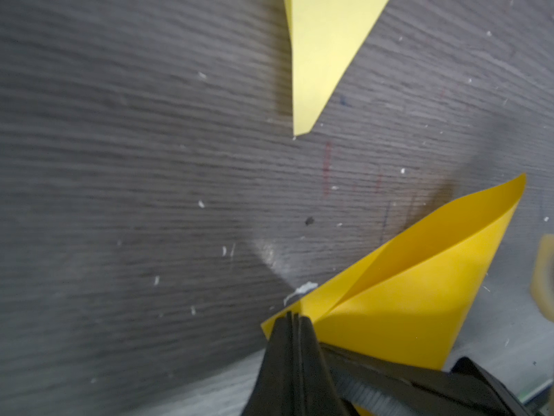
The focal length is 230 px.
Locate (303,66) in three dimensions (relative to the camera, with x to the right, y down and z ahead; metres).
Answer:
(0.008, -0.038, 0.065)

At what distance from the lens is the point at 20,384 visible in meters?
0.068

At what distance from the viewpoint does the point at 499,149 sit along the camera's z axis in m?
0.122

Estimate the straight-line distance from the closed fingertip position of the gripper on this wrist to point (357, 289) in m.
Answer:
0.033

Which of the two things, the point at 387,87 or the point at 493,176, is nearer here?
the point at 387,87

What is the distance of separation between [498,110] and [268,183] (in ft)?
0.420

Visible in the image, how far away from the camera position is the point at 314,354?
2.90 inches

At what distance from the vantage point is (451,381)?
0.304 ft

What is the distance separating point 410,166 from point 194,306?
0.101 m

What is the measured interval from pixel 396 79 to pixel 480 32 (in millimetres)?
50

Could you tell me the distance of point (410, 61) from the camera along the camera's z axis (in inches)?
3.32

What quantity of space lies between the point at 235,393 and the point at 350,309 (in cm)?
5.7

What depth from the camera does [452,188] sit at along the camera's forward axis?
115 millimetres

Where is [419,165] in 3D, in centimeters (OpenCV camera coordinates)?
(6.4, -1.8, 10.1)

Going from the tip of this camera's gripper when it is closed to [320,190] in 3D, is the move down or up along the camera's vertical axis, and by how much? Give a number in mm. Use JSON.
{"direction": "up", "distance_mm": 54}

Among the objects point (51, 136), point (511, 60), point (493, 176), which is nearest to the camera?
point (51, 136)

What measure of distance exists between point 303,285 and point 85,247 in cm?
7.2

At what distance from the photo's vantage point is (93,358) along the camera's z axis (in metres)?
0.073

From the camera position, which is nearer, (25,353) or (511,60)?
(25,353)

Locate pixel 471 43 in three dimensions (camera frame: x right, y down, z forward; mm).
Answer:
(83, -66, 93)

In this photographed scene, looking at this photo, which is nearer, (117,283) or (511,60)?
(117,283)

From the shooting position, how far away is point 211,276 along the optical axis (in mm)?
80

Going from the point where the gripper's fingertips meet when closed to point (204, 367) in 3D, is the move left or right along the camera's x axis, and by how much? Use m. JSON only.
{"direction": "left", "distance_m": 0.031}

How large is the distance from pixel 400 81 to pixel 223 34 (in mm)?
66

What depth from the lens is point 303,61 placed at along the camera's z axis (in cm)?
6.5

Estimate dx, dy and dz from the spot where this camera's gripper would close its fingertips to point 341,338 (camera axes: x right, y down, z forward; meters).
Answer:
(0.023, 0.003, 0.001)

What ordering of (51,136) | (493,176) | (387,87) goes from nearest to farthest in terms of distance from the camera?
(51,136) < (387,87) < (493,176)
